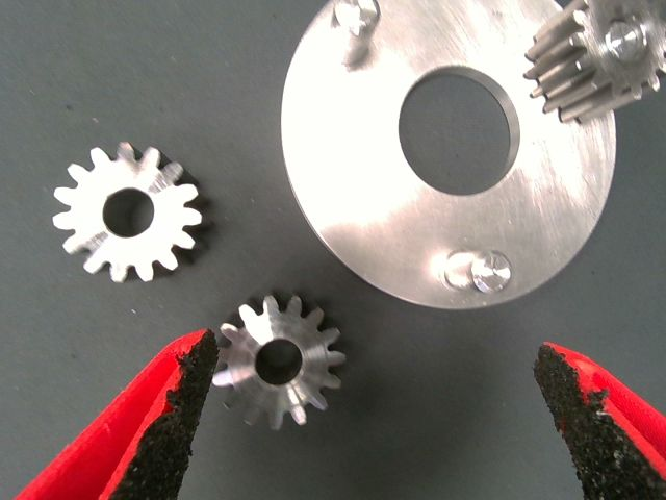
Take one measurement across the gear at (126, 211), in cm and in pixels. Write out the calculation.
True span ≈ 3.9 cm
Edge pixels: (77, 165), (176, 259)
Apparent span = √((176 − 77)² + (259 − 165)²) = 137 px
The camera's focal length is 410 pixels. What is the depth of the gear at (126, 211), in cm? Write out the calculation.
Distance = focal length × true span ÷ apparent span = 410 × 3.9 ÷ 137 = 11.7 cm
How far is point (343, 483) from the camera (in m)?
0.15
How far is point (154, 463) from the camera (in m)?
0.07
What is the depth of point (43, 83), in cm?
13.9
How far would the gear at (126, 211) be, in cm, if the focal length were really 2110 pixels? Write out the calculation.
Distance = focal length × true span ÷ apparent span = 2110 × 3.9 ÷ 137 = 60.1 cm
